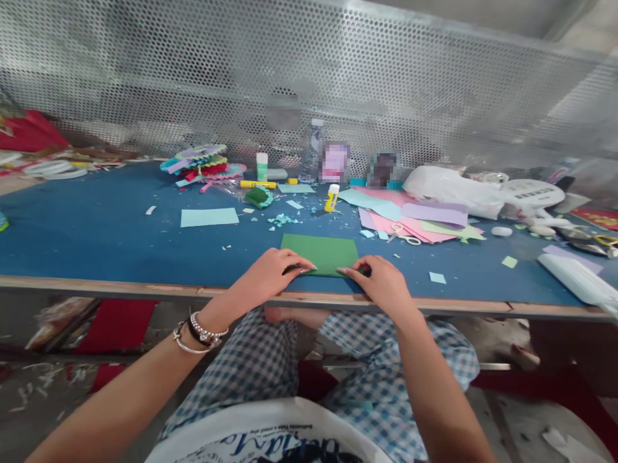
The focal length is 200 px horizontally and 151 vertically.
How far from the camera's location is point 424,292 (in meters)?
0.335

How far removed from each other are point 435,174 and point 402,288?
19.93 inches

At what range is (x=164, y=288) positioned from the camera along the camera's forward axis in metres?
0.288

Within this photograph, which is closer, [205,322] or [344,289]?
[205,322]

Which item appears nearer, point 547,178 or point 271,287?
point 271,287

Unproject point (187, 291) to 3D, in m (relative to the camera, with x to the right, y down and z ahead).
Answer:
(-0.170, 0.112, 0.289)

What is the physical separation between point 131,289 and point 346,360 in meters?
0.992

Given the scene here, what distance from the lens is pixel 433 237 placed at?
0.482 metres

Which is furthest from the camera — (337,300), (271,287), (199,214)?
(199,214)

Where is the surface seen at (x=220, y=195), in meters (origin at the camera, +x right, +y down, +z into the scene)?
(-0.232, -0.127, 0.541)

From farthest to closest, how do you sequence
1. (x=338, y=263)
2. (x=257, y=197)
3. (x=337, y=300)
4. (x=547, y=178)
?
(x=547, y=178) > (x=257, y=197) > (x=338, y=263) > (x=337, y=300)

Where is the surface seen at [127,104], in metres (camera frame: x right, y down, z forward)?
(-0.519, -0.482, 0.594)

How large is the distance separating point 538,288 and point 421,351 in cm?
34.0

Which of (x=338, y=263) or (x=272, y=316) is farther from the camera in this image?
(x=272, y=316)

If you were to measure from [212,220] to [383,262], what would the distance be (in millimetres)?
354

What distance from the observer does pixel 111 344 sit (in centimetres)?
88.5

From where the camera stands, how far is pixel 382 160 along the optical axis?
75.7cm

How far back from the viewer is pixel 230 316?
25.1cm

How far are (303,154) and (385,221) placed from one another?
1.299 feet

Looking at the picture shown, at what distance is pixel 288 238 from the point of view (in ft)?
1.359

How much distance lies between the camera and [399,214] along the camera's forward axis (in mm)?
566

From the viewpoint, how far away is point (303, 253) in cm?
37.5

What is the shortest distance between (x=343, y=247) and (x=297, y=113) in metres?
0.539
